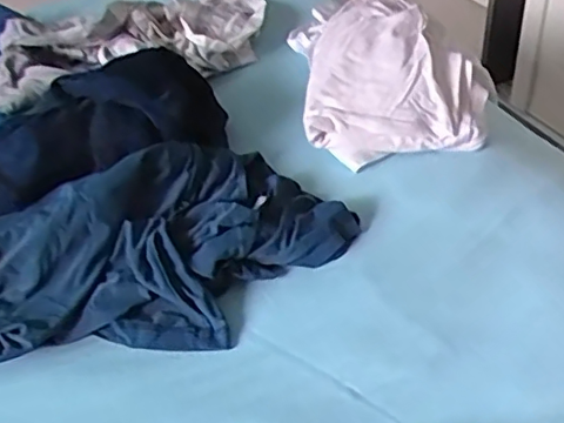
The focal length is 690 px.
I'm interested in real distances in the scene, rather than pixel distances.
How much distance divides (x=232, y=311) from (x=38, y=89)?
32.3cm

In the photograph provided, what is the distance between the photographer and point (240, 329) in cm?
52.2

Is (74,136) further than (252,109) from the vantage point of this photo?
No

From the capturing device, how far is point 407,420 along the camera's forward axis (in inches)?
17.88

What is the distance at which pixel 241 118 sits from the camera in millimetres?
838

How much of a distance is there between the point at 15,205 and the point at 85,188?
0.066 metres

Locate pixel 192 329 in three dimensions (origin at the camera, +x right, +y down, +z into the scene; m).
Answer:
(-0.068, 0.089, 0.524)

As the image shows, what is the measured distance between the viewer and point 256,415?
0.468 m

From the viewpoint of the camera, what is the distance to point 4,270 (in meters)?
0.535

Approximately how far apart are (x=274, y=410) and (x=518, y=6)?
3.646 feet

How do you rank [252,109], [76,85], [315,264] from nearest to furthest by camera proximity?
1. [315,264]
2. [76,85]
3. [252,109]

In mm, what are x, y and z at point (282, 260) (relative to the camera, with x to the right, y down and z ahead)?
(1, 39, 554)

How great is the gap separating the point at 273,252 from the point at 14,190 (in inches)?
8.40

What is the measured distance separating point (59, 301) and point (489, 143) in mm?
409

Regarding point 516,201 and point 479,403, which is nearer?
point 479,403

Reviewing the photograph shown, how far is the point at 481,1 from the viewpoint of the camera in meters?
2.365

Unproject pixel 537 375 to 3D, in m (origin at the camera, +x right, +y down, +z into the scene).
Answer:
(0.178, 0.114, 0.472)

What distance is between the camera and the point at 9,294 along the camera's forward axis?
53.5cm

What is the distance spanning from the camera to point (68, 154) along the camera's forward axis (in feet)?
1.928

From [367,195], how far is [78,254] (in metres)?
0.249

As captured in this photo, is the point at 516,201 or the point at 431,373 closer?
the point at 431,373

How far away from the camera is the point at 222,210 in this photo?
0.552 m

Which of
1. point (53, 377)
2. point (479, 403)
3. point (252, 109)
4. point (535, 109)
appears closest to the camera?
point (479, 403)
